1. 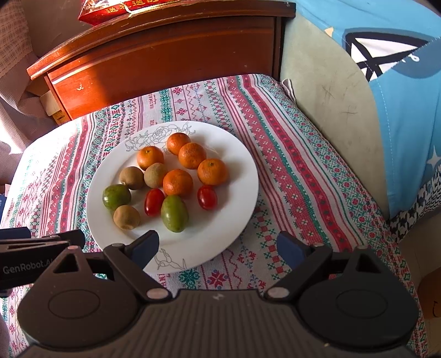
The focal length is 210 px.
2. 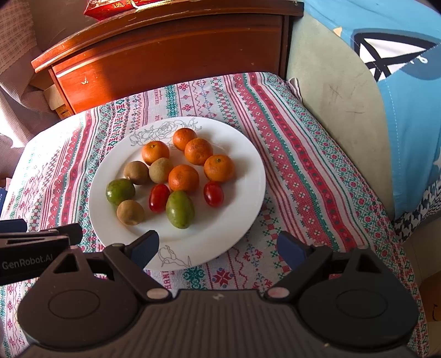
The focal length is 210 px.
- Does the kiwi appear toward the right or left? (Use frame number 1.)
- left
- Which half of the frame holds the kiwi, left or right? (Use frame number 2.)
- left
